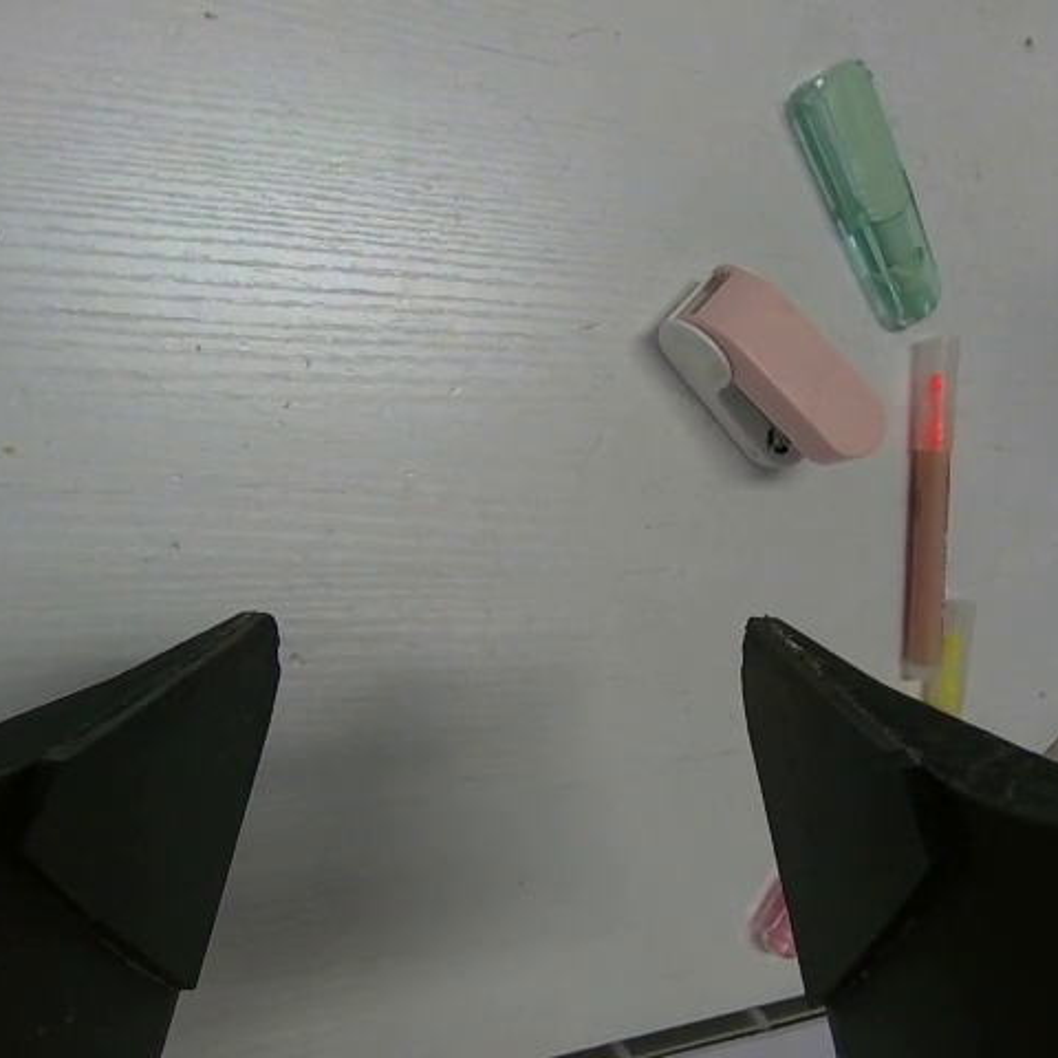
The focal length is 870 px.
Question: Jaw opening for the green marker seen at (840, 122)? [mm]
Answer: 26 millimeters

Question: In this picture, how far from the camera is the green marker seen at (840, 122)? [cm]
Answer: 26.5 centimeters

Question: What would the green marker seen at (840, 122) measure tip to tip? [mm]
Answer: 85 millimeters

